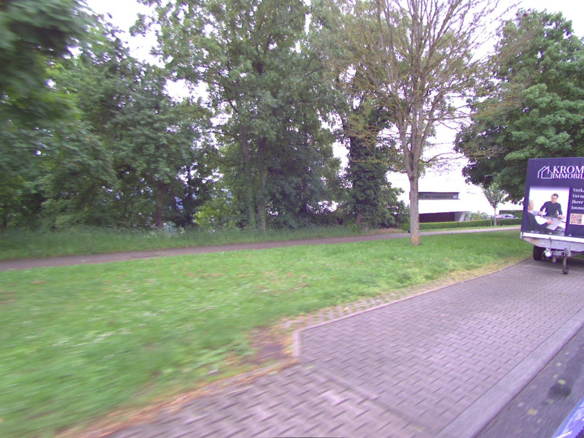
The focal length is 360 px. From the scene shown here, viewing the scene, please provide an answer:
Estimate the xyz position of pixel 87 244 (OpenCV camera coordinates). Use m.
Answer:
(-7.16, 0.86, 13.06)

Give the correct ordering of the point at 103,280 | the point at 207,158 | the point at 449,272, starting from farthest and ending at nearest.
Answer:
the point at 207,158, the point at 449,272, the point at 103,280

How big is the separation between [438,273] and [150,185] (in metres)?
14.3

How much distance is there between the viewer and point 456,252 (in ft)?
35.2

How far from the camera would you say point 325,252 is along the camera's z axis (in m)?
10.4

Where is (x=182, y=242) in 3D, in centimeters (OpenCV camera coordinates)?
(-448, 92, 1512)

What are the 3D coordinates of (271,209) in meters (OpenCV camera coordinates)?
(-1.17, -0.53, 20.44)

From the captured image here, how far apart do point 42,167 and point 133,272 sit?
777 cm

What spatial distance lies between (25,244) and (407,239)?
46.4 ft

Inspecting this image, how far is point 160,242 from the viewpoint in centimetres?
1484

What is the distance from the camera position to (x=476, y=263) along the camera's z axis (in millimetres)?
9313

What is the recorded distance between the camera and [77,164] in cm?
1165

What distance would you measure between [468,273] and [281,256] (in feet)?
16.1

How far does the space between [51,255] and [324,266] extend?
950cm

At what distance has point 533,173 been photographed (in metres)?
9.61

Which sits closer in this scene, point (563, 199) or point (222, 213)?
point (563, 199)

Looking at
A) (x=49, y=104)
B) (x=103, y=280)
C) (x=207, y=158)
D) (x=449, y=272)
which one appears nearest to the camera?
(x=49, y=104)

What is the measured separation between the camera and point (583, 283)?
7.50 meters

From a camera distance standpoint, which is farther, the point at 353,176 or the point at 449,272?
the point at 353,176

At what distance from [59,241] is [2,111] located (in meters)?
9.21

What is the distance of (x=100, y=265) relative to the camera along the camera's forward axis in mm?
9395

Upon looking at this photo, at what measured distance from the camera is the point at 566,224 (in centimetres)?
911
